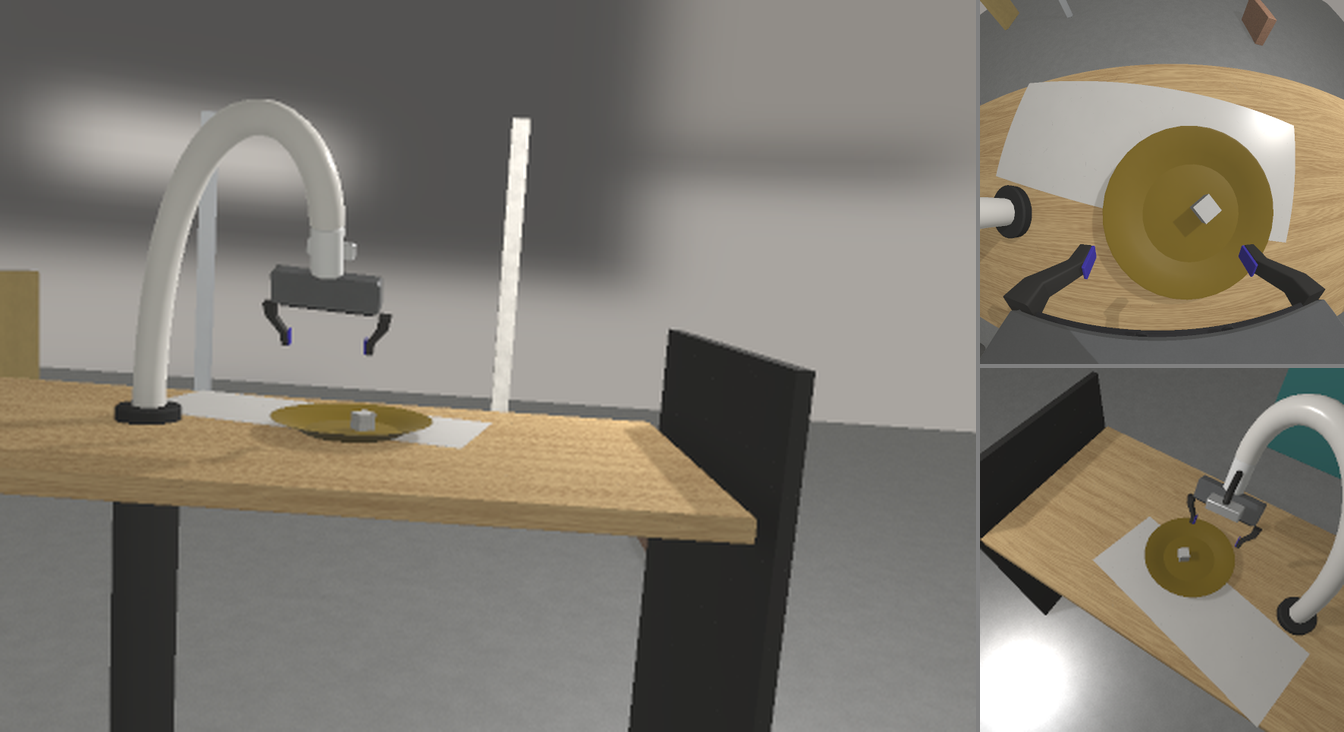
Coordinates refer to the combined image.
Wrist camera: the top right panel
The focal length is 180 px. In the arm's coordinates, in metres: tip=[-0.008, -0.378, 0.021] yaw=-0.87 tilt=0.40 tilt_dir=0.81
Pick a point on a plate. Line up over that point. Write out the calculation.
Plate: at (1167, 220)
Where the gripper would land: (1165, 231)
Gap right in the image ≈ 0.003 m
Gap up in the image ≈ 0.014 m
Image right, in the arm's axes = (cos(yaw), sin(yaw)) = (cos(-0.87), sin(-0.87)) = (0.645, -0.764)
Image up, in the arm's axes = (-sin(yaw), cos(yaw)) = (0.764, 0.645)
Move = gap right × image right + gap up × image up = 0.003 × (0.645, -0.764) + 0.014 × (0.764, 0.645) = (0.013, 0.007) m
New position = tip + move = (-0.008, -0.378) + (0.013, 0.007) = (0.005, -0.371) m
Length of the move = √(0.013² + 0.007²) = 0.015 m
Lined up before the move (within 0.02 m)? 0.015 < 0.02, so yes
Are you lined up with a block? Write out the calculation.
Block: at (1205, 209)
Where the gripper would land: (1165, 231)
Gap right in the image ≈ 0.048 m
Gap up in the image ≈ 0.030 m
Image right, in the arm's axes = (cos(yaw), sin(yaw)) = (cos(-0.87), sin(-0.87)) = (0.645, -0.764)
Image up, in the arm's axes = (-sin(yaw), cos(yaw)) = (0.764, 0.645)
Move = gap right × image right + gap up × image up = 0.048 × (0.645, -0.764) + 0.030 × (0.764, 0.645) = (0.054, -0.017) m
New position = tip + move = (-0.008, -0.378) + (0.054, -0.017) = (0.046, -0.395) m
Length of the move = √(0.054² + (-0.017)²) = 0.057 m
Lined up (within 0.02 m)? 0.057 ≥ 0.02, so no
